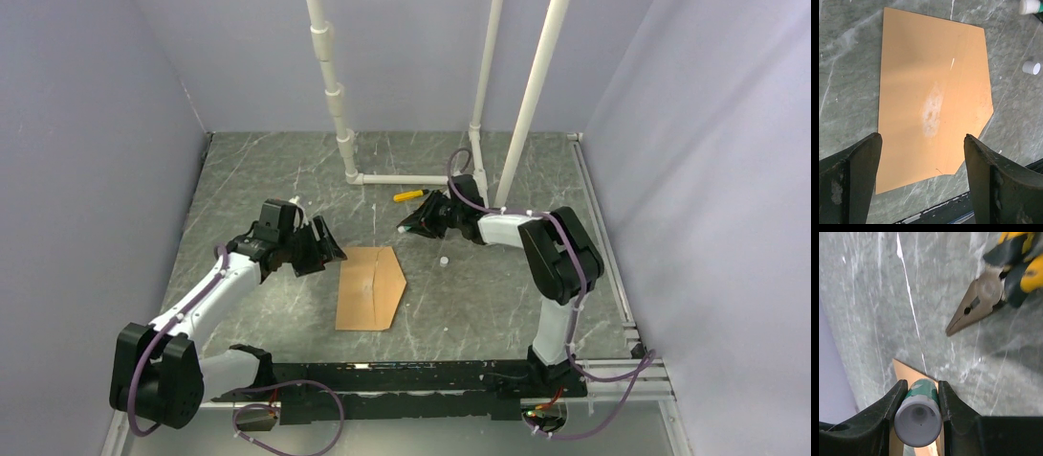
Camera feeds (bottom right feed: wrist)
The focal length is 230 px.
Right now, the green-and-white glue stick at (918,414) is 4.2 cm from the gripper tips.
